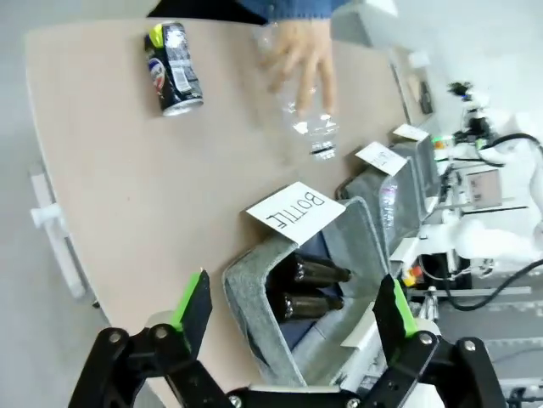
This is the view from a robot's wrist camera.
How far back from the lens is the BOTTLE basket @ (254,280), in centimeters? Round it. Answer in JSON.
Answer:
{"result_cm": 35}
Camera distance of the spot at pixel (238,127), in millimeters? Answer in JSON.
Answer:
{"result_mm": 451}
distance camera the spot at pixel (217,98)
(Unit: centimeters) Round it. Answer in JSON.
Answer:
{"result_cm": 42}
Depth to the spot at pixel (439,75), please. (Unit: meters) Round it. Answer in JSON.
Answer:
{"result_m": 2.76}
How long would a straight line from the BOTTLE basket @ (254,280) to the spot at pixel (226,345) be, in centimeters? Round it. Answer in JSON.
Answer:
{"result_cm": 12}
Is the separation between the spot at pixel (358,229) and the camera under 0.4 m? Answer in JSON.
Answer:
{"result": false}
